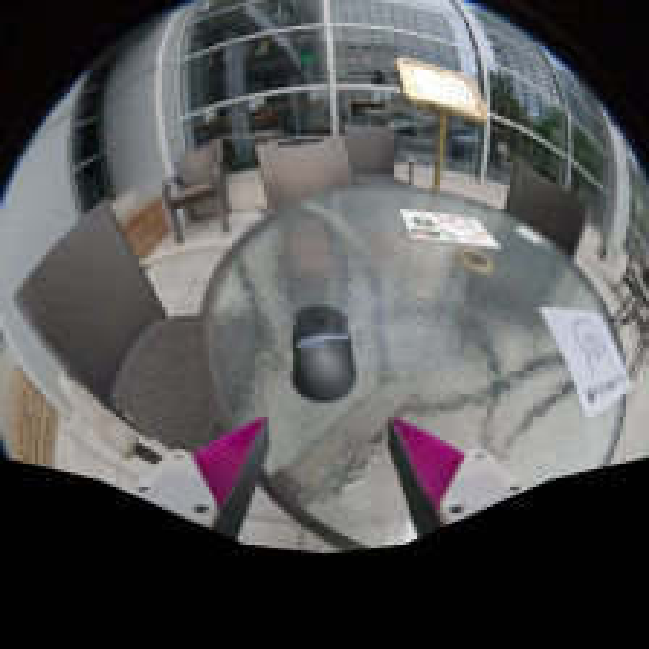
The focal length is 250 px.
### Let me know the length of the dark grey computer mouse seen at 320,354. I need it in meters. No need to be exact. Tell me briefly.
Judging from the image, the dark grey computer mouse seen at 320,354 is about 0.10m long.

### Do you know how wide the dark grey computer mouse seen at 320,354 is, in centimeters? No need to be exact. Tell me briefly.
The physical width of the dark grey computer mouse seen at 320,354 comes out to 6cm.

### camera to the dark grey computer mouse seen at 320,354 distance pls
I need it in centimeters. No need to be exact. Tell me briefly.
Along the camera's viewing axis, the dark grey computer mouse seen at 320,354 is 23cm out.

